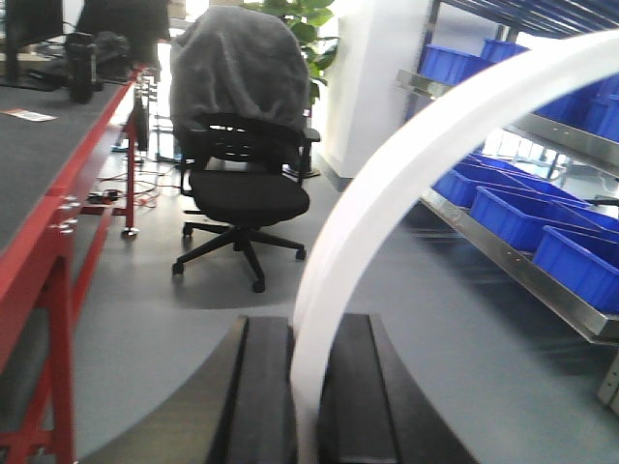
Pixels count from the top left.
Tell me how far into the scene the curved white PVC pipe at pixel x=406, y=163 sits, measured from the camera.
0.3 feet
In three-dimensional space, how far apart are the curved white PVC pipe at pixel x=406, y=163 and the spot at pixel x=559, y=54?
0.1 feet
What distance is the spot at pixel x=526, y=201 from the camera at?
7.6 feet
